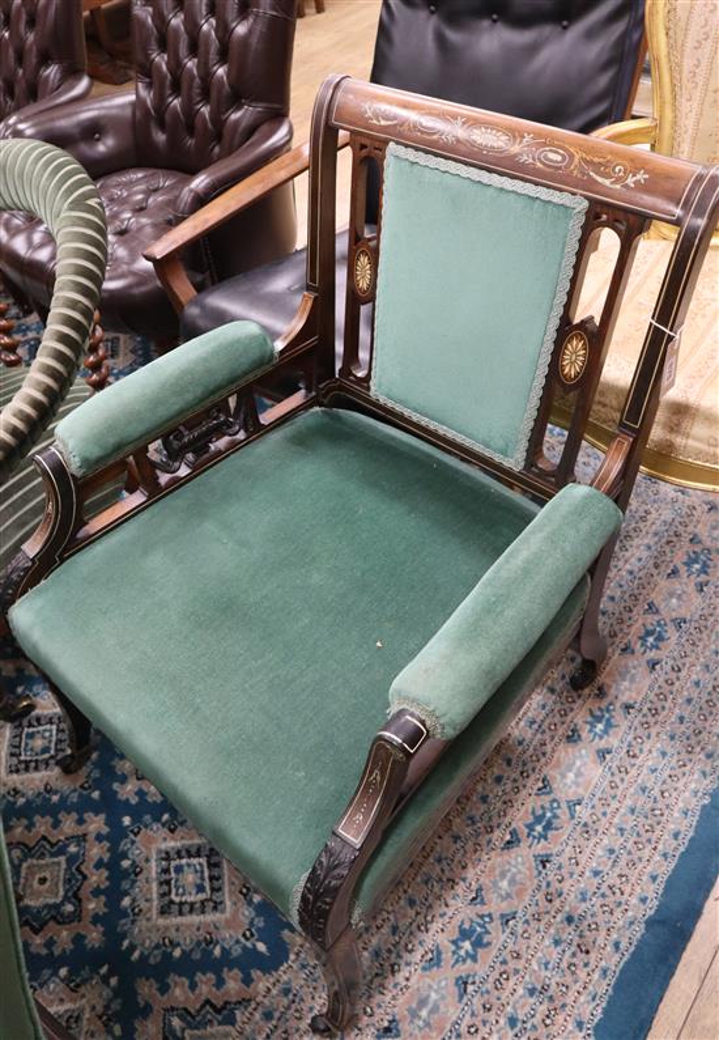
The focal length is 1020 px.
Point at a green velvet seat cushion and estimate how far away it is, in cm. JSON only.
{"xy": [269, 625], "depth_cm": 108.1}
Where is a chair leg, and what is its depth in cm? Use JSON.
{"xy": [340, 985], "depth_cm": 103.2}
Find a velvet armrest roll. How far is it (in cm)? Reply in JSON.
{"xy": [505, 612], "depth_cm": 92.4}
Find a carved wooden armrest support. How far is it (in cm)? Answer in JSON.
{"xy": [364, 827], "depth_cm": 88.6}
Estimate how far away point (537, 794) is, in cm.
133.6
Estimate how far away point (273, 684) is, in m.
1.03
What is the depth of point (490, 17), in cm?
150.5
